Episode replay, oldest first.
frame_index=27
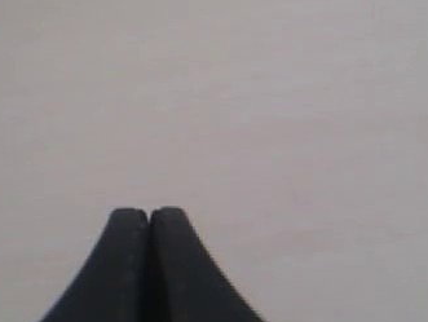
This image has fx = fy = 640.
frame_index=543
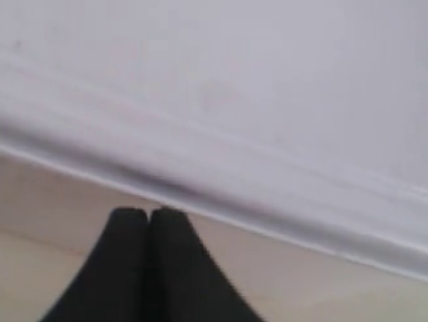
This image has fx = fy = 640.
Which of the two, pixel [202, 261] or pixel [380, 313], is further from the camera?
pixel [380, 313]
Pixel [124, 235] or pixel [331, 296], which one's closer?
pixel [124, 235]
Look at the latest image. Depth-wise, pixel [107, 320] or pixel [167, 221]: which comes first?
pixel [107, 320]
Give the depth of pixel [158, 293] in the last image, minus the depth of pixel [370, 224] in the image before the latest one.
-25.7 cm
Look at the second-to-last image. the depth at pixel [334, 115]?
approx. 42.0 cm
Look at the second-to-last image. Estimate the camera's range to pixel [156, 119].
approx. 43.5 cm
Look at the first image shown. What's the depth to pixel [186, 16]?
approx. 54.0 cm
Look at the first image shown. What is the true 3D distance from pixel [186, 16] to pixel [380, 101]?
approx. 19.2 cm
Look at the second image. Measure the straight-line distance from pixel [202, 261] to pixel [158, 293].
approx. 0.8 cm
